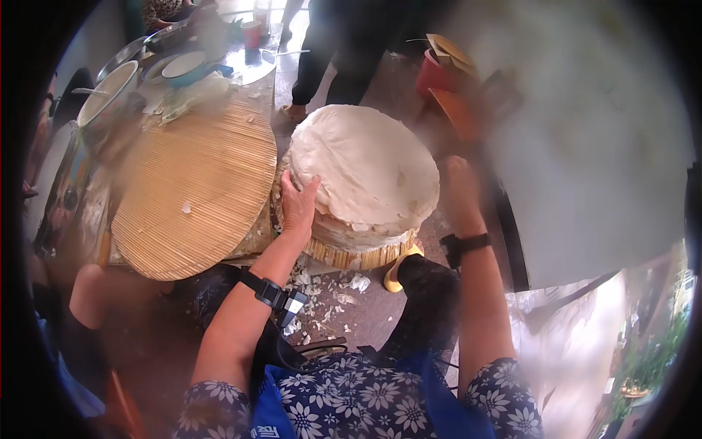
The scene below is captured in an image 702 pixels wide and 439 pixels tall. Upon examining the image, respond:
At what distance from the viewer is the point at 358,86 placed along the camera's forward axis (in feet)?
2.38

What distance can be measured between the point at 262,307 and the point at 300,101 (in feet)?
3.09

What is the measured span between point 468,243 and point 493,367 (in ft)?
0.77

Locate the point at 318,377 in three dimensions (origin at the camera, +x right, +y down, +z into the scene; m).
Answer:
(-0.059, 0.221, 0.248)

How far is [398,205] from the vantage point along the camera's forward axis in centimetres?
45.9

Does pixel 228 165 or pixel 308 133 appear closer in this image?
pixel 228 165

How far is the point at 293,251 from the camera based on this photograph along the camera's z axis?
340 mm

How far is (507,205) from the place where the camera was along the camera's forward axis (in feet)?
3.65

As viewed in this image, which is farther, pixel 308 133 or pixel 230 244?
pixel 308 133

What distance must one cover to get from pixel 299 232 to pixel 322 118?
0.29 meters

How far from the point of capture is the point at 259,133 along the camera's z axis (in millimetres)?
403

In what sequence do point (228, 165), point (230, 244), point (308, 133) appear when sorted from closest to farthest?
point (230, 244) → point (228, 165) → point (308, 133)

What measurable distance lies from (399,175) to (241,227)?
0.35 metres

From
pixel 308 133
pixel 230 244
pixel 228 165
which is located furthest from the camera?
pixel 308 133

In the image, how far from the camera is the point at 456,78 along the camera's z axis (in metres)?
1.06

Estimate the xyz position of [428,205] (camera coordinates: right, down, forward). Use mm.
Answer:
(152, -29, 497)

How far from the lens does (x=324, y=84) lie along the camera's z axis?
2.881ft

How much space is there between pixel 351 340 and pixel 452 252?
55.1 centimetres

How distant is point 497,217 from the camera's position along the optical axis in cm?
114.9

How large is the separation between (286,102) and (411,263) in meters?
0.99

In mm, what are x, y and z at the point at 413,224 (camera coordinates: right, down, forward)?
(112, 13, 476)

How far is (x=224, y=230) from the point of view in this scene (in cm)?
32.8
